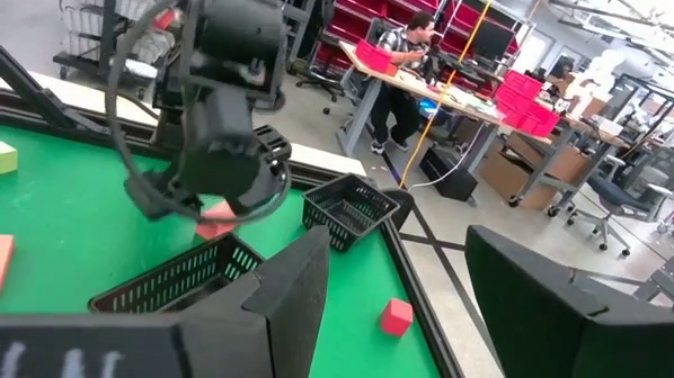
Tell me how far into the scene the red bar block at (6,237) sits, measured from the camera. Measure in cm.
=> Roughly 33.8 centimetres from the viewpoint.
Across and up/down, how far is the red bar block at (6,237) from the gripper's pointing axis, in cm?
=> To center the red bar block at (6,237) on the tool axis, the gripper moves 34.5 centimetres to the left and 11.6 centimetres down.
